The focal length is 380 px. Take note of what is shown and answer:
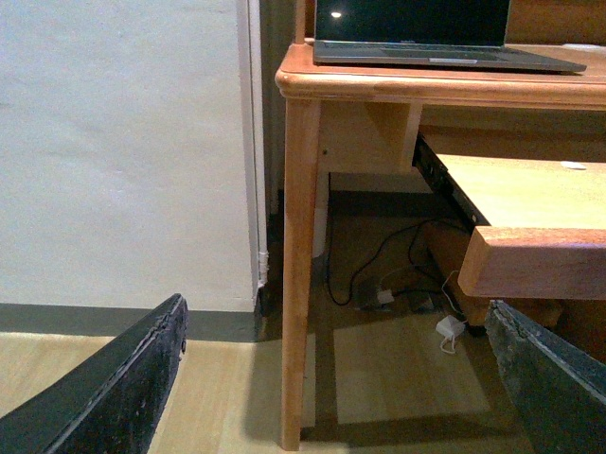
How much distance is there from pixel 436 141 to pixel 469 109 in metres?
0.056

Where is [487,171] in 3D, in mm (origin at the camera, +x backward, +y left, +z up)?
(-370, -182, 60)

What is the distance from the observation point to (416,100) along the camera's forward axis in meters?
0.380

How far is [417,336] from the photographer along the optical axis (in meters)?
1.058

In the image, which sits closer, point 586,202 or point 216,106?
point 586,202

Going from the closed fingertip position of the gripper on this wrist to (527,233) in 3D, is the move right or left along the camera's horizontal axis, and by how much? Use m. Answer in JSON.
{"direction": "right", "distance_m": 0.136}

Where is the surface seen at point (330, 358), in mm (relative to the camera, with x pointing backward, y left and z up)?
(-985, -74, -331)

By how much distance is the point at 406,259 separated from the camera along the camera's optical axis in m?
1.376

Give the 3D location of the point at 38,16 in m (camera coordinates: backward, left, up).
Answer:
(-0.611, 0.430, 0.352)

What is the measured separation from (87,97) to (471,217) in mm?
688

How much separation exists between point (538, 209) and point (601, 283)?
0.079 m

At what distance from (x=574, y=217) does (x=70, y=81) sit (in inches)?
30.40

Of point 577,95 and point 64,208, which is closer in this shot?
point 577,95

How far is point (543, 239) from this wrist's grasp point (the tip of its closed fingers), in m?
0.197

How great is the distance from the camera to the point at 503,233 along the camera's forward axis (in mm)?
242

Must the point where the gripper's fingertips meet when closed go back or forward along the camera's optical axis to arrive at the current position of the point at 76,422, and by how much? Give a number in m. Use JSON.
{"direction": "back", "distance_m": 0.043}

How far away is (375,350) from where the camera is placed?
1012mm

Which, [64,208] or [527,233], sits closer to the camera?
[527,233]

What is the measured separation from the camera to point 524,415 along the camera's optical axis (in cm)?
8.7

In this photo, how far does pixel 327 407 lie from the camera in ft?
2.845

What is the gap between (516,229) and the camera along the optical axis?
245 millimetres

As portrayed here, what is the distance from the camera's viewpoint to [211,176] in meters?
0.768

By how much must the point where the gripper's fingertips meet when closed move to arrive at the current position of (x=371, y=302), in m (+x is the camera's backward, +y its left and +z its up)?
(-1.059, -0.203, -0.193)

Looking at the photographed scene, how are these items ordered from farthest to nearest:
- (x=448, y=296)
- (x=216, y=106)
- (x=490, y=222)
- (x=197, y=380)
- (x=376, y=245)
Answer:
1. (x=376, y=245)
2. (x=448, y=296)
3. (x=197, y=380)
4. (x=216, y=106)
5. (x=490, y=222)

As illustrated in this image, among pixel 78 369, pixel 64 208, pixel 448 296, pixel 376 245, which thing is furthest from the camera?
pixel 376 245

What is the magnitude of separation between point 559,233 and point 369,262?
1128 millimetres

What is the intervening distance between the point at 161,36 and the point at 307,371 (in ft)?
2.599
